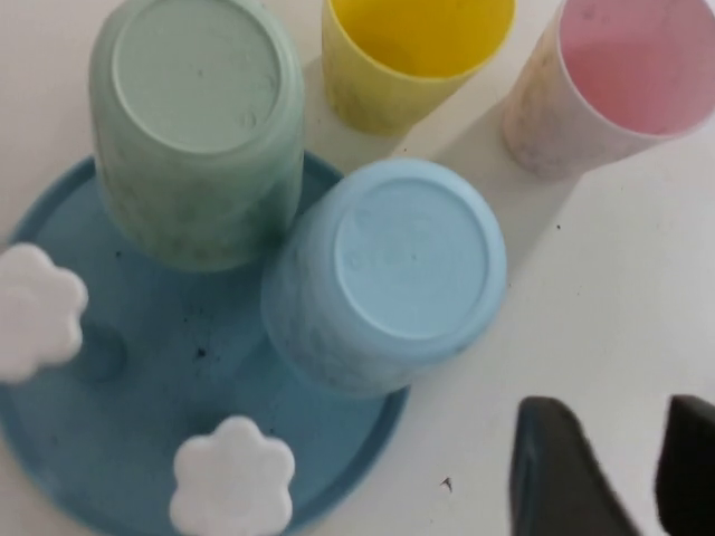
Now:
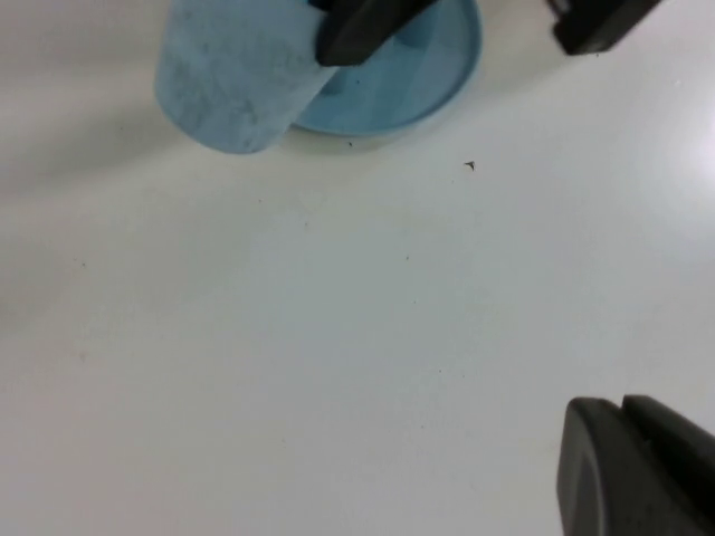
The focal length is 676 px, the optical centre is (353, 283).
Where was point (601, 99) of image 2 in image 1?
[548, 273]
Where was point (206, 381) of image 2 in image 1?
out of view
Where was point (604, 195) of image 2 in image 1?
[580, 414]
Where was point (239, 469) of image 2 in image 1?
out of view
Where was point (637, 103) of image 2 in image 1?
[590, 255]
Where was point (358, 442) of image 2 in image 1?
out of view
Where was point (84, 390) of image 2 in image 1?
out of view
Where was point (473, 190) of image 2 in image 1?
[429, 490]
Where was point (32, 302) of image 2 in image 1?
out of view
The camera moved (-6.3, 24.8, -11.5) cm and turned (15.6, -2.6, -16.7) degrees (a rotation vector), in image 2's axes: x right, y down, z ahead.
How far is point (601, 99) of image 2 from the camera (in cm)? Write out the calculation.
Match in image 1: (548, 273)
Lens distortion: small
With the camera's turn undone = (548, 273) rotated by (-15.6, 2.6, 16.7) degrees = (558, 525)
Disparity in y = 525 − 99 = 426 px
Pixels from centre = 525 − 283 = 242 px
Depth = (focal length × move down − pixels from centre × move ahead) ÷ disparity = (676 × 24.8 − 242 × (-11.5)) ÷ 426 = (16764.8 − (-2783)) ÷ 426 = 19547.8 ÷ 426 = 45.9 cm
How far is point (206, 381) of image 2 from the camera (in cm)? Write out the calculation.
Match in image 1: out of view, so can't triangulate
Depth ≈ 32.0 cm
